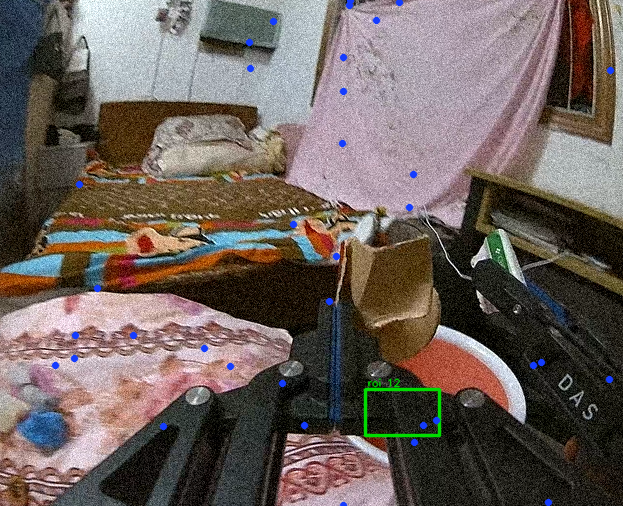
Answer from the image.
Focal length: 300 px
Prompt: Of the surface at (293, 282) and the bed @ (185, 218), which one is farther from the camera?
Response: The bed @ (185, 218), I'd say.

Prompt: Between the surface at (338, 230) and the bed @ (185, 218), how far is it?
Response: Around 56.4 centimeters, point to point.

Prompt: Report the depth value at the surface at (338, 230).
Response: It's 100.8 centimeters away.

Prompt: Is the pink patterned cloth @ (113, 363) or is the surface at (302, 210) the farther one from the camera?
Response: It would be the surface at (302, 210).

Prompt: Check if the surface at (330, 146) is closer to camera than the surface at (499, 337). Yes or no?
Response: No

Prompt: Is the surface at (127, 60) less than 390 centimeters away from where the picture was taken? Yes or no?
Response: Yes

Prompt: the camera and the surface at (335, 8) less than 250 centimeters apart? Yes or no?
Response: Yes

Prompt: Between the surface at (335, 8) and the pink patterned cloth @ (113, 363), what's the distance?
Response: Roughly 217.8 centimeters in a straight line.

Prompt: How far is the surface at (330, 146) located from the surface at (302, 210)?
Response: I'd say 59.8 centimeters.

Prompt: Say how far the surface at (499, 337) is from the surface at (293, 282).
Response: Close to 77.8 centimeters.

